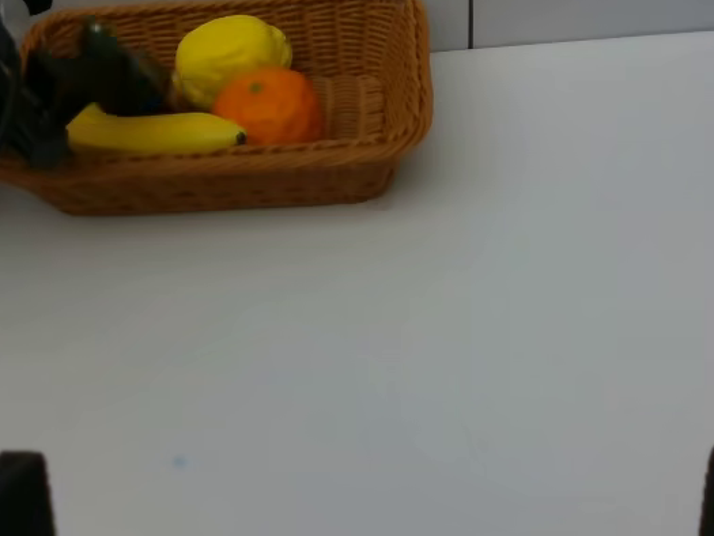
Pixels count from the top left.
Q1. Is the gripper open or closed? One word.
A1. Open

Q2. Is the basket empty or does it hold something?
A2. The basket holds several items.

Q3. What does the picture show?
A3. A brown woven basket holding yellow and orange fruit and something dark sits on a white surface, with dark gripper fingers at the lower edges.

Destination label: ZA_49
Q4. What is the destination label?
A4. ZA_49

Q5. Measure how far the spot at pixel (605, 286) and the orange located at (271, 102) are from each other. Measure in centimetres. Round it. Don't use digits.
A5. twenty-four centimetres

